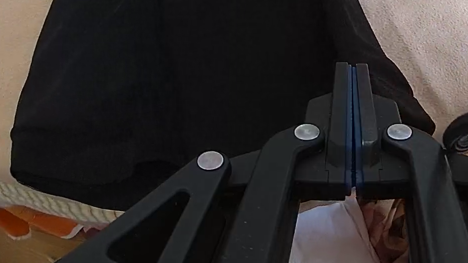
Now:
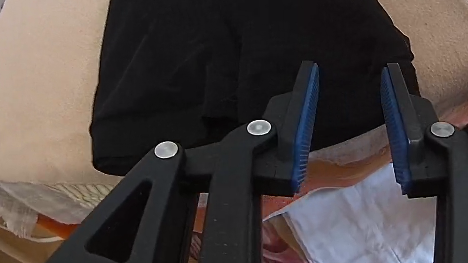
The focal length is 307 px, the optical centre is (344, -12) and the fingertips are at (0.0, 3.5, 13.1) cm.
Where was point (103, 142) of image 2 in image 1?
[25, 151]
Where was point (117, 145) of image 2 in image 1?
[40, 158]
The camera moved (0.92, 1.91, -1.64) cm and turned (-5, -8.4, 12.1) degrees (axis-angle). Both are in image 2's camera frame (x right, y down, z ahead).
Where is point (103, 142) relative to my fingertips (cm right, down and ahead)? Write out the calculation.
Same point in image 1: (25, 151)
Lens distortion: too large to triangulate
Depth by eye ≈ 12.3 cm
Right of the camera ≈ -14.4 cm
Down from the camera ≈ 9.2 cm
From the fingertips = (right, down, depth) − fingertips = (-14.4, 9.2, 12.3) − (0.0, 3.5, 13.1) = (-14.4, 5.7, -0.8) cm
Between the fingers? no
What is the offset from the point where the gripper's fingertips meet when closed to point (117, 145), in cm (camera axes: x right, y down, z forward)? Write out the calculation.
Same point in image 1: (40, 158)
Lens distortion: too large to triangulate
Depth by eye ≈ 12.4 cm
Right of the camera ≈ -13.1 cm
Down from the camera ≈ 9.1 cm
From the fingertips = (right, down, depth) − fingertips = (-13.1, 9.1, 12.4) − (0.0, 3.5, 13.1) = (-13.1, 5.6, -0.7) cm
Between the fingers? no
